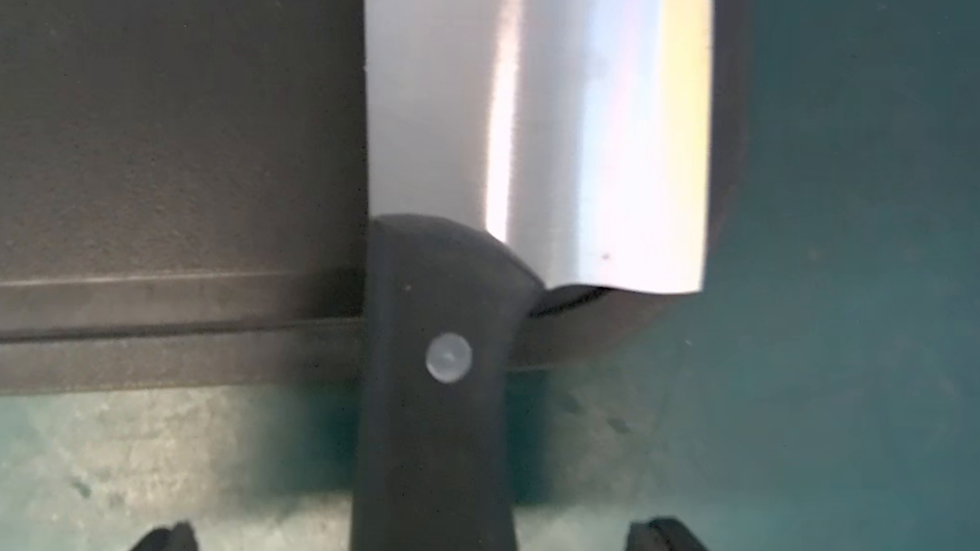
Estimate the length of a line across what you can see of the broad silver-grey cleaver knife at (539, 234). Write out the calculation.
Physical span ≈ 6.5 cm
Edges: (369, 233), (706, 236)
Apparent span = √((706 − 369)² + (236 − 233)²) = 337 px
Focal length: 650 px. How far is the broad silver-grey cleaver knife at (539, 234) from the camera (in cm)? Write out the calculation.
Depth = focal length × physical span ÷ apparent span = 650 × 6.5 ÷ 337 = 12.5 cm
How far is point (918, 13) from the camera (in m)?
0.13
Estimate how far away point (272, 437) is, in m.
0.13
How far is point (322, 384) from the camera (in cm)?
13.1
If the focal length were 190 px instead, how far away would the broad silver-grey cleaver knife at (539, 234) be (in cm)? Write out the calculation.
Depth = focal length × physical span ÷ apparent span = 190 × 6.5 ÷ 337 = 3.7 cm
